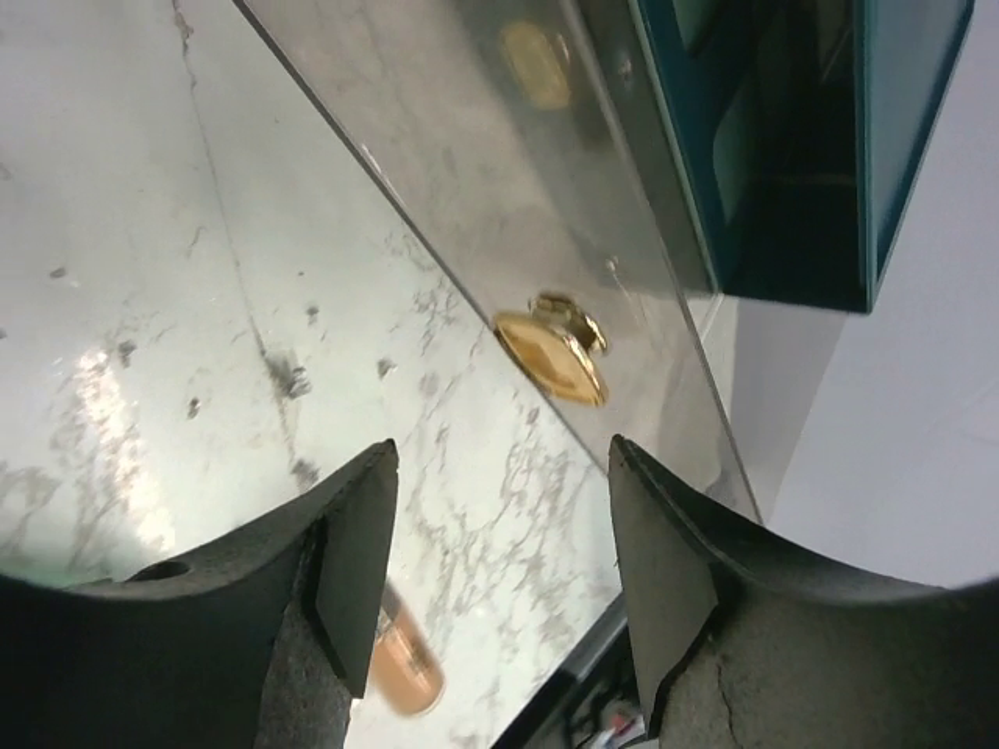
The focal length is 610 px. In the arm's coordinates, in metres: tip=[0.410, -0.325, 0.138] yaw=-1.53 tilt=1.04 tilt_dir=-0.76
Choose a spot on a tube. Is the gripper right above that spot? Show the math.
Tube: at (403, 663)
Spot straight below the gripper: (244, 379)
Offset right in the image ~ 0.049 m
Offset up in the image ~ -0.142 m
Image right, in the arm's axes = (cos(yaw), sin(yaw)) = (cos(-1.53), sin(-1.53)) = (0.041, -0.999)
Image up, in the arm's axes = (-sin(yaw), cos(yaw)) = (0.999, 0.041)
Move = offset right * image right + offset up * image up = 0.049 * (0.041, -0.999) + (-0.142) * (0.999, 0.041) = (-0.140, -0.055) m
Goal = tip + move = (0.410, -0.325) + (-0.140, -0.055) = (0.270, -0.380) m
Length of the move = sqrt((-0.140)**2 + (-0.055)**2) = 0.150 m
Lined up (within 0.02 m)? 0.150 >= 0.02, so no
